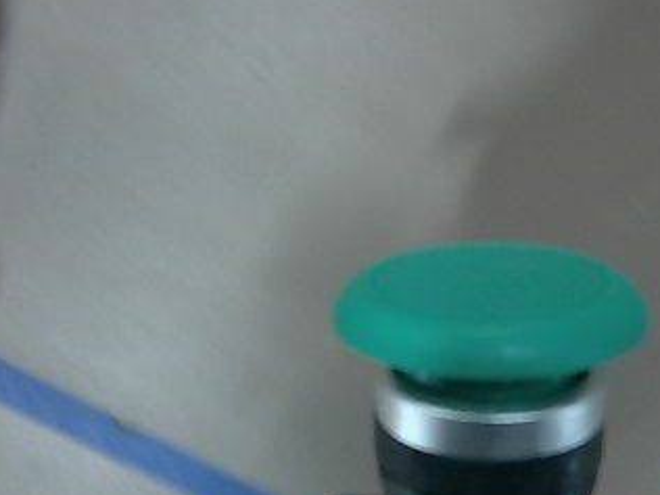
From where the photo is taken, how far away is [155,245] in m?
0.232

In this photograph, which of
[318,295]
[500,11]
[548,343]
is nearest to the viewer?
[548,343]

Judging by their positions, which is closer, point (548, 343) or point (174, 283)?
point (548, 343)

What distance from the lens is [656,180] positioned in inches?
8.61

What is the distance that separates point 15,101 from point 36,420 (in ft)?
0.266

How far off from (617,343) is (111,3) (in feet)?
0.451

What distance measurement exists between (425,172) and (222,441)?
87mm

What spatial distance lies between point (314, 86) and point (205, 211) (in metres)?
0.039

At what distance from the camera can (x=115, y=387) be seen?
245 mm

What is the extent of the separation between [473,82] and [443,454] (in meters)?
0.111

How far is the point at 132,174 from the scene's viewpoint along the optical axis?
227 mm

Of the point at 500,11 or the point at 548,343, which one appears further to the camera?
the point at 500,11

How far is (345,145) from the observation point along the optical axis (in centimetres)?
22.2

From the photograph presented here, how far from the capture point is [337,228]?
0.228 meters

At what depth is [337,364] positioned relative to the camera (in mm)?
239

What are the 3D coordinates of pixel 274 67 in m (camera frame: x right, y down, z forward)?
(-0.012, -0.040, 0.217)

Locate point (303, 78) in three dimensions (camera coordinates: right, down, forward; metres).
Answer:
(-0.006, -0.038, 0.217)

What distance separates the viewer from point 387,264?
147 millimetres

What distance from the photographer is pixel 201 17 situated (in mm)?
214

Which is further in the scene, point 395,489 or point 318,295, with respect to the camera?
point 318,295

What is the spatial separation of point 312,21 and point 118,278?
0.077 metres

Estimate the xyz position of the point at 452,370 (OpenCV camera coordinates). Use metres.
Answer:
(0.016, 0.016, 0.123)

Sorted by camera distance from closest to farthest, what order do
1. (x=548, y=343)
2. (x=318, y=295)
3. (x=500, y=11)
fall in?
1. (x=548, y=343)
2. (x=500, y=11)
3. (x=318, y=295)
